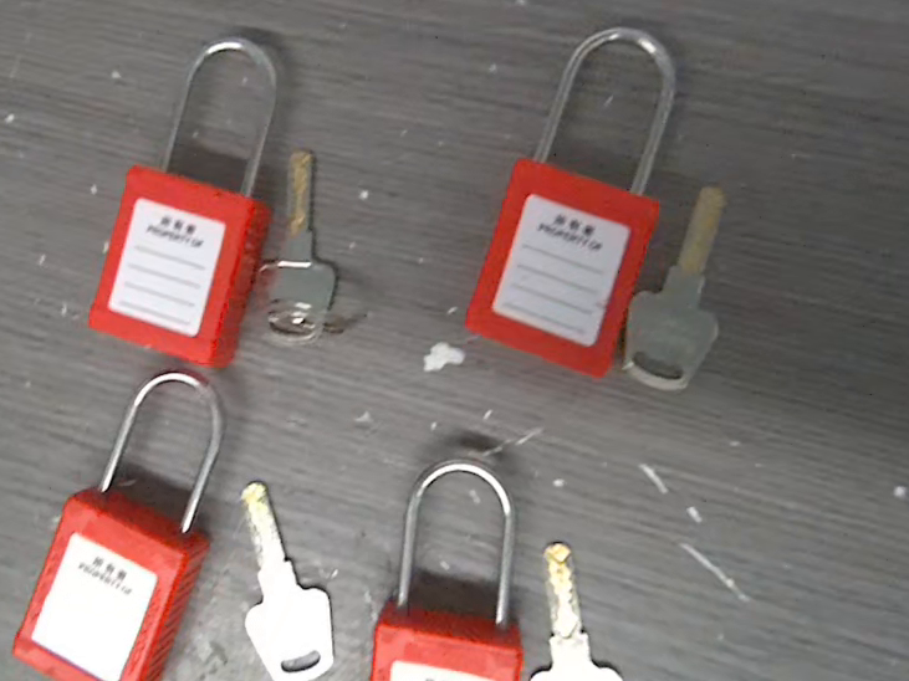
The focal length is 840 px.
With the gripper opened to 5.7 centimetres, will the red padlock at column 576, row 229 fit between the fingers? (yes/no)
Yes.
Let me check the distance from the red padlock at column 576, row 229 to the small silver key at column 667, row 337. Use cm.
4.1
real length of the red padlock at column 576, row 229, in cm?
9.3
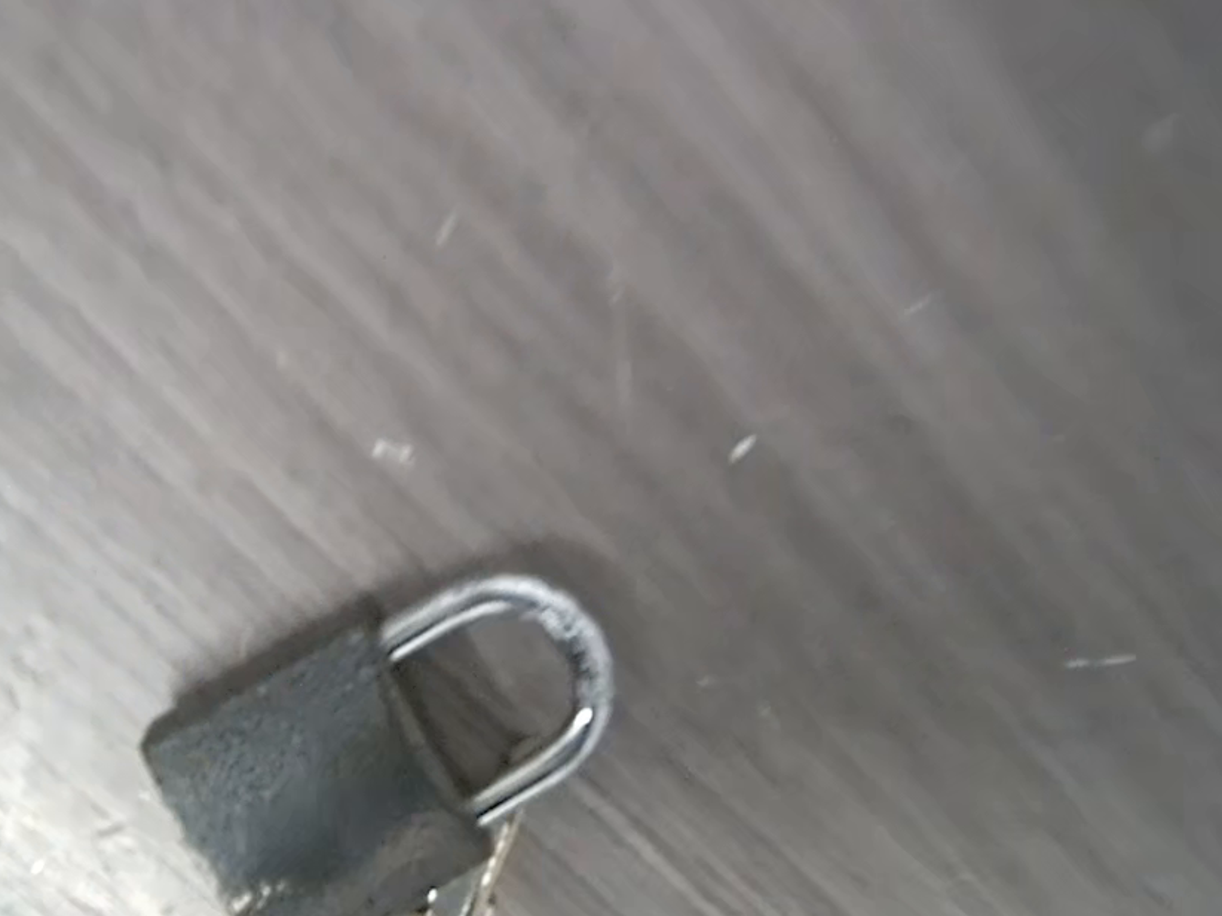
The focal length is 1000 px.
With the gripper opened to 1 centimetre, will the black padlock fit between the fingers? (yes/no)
No.
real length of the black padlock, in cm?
5.3
